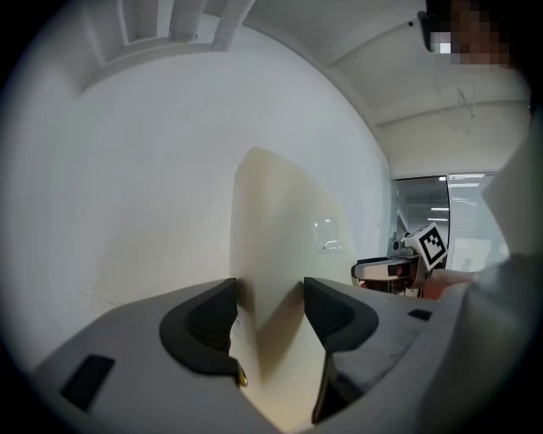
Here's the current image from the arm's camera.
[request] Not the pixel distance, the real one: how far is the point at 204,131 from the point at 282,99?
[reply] 42.8 centimeters.
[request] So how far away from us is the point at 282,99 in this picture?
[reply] 49.4 centimeters.
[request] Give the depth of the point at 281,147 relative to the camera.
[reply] 49.7 centimeters.
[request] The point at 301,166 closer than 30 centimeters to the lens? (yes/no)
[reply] No.
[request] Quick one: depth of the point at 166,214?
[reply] 31.0 centimeters.
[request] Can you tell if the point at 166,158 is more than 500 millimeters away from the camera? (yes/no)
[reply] No.
